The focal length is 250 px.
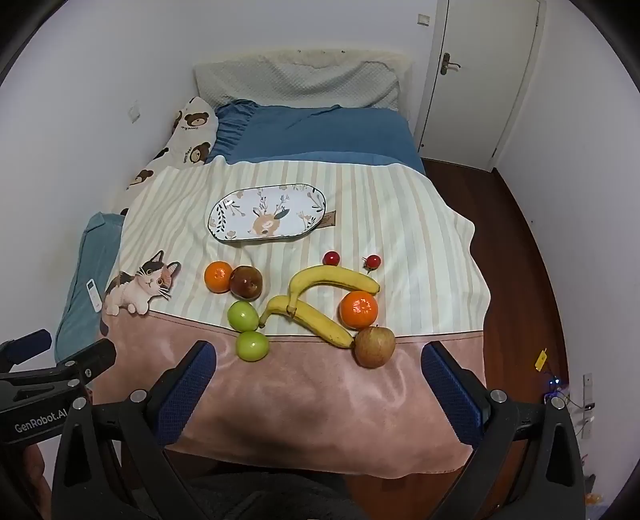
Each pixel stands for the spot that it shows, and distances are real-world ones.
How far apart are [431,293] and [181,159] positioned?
1.389 metres

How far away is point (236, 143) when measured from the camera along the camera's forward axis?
1.258m

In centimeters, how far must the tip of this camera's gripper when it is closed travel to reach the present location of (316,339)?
29.5

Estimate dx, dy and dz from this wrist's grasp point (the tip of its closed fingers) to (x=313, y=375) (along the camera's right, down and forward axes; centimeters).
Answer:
(-0.9, 13.4, 25.0)

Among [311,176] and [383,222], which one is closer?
[383,222]

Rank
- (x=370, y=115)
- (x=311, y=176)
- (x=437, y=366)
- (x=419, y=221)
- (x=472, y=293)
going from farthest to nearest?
(x=370, y=115), (x=311, y=176), (x=419, y=221), (x=472, y=293), (x=437, y=366)

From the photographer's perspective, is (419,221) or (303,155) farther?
(303,155)

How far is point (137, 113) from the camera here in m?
0.870

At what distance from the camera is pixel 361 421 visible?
0.337 m

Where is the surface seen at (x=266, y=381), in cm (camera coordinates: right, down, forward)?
(-8.9, 18.7, 38.5)

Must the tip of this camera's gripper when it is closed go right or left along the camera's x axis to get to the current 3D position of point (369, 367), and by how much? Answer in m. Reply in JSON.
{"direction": "right", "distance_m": 0.080}

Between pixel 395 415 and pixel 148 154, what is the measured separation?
1.615 meters

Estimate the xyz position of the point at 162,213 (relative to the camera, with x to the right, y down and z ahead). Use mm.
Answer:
(-417, -155, 553)

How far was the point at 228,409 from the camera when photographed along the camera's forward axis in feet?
1.171

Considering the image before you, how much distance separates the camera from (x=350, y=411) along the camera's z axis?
0.346 meters

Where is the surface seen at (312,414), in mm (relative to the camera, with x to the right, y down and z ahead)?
(-10, 229, 350)

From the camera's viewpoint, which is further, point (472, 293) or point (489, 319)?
point (489, 319)

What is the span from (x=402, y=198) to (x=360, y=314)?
0.280 metres

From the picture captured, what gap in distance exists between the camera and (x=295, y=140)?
1.240m

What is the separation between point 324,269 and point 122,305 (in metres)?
0.454

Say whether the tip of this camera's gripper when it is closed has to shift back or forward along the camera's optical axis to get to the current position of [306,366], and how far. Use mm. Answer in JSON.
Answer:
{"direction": "forward", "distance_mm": 262}

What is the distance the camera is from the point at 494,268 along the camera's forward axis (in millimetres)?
1331

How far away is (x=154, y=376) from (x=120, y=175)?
3.648 ft

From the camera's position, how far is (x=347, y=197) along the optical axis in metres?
0.545

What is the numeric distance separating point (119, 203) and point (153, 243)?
2.430 feet

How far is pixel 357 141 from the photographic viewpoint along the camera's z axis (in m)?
1.213

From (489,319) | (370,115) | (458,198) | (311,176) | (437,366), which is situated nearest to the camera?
(437,366)
